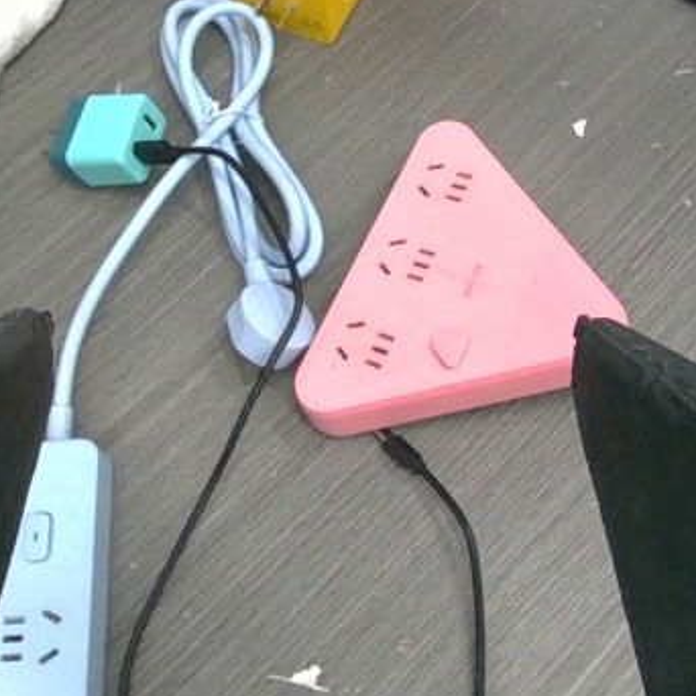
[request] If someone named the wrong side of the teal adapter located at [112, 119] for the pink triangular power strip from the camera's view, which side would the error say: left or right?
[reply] left
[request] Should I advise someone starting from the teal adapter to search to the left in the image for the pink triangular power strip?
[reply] no
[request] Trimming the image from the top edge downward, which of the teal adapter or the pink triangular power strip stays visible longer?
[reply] the pink triangular power strip
